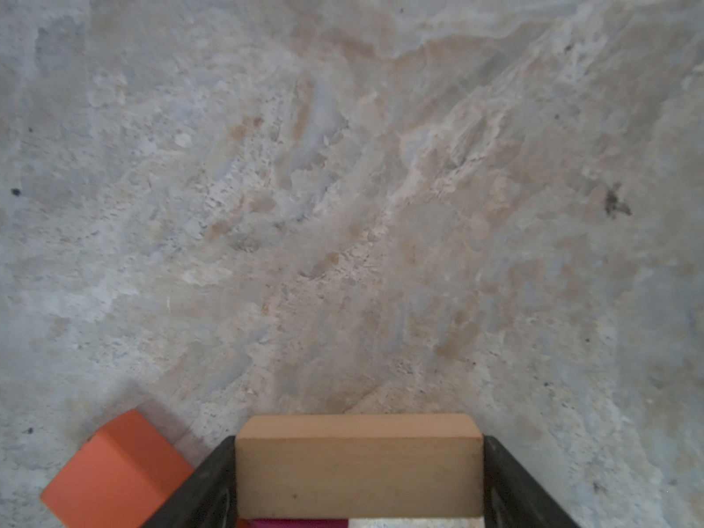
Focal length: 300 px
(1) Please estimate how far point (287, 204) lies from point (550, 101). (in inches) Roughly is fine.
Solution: 4 inches
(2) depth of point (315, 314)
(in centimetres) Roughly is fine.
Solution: 10 centimetres
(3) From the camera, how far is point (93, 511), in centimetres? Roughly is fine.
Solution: 9 centimetres
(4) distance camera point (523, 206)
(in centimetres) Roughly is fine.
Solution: 10 centimetres
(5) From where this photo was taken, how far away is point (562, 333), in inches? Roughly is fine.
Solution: 4 inches
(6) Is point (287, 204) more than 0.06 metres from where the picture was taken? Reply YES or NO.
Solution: YES
